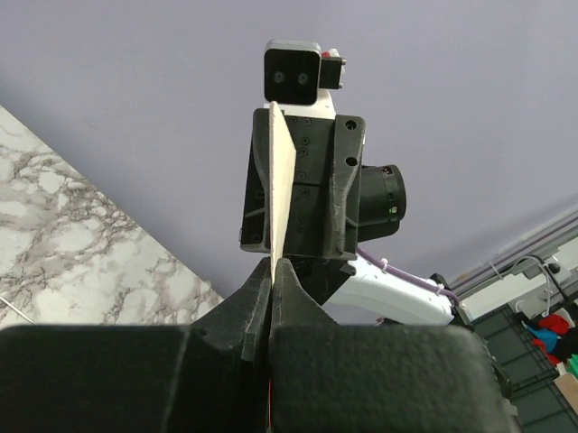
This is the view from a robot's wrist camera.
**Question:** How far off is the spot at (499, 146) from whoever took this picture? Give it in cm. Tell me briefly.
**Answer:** Estimated at 66.3 cm.

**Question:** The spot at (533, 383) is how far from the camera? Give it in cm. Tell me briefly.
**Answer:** The depth is 212.8 cm.

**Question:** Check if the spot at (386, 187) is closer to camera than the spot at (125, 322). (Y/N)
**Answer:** Y

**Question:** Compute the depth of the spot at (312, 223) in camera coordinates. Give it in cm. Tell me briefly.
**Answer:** Somewhere near 24.9 cm.

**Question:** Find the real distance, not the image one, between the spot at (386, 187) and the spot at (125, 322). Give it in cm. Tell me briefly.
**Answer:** roughly 49.5 cm

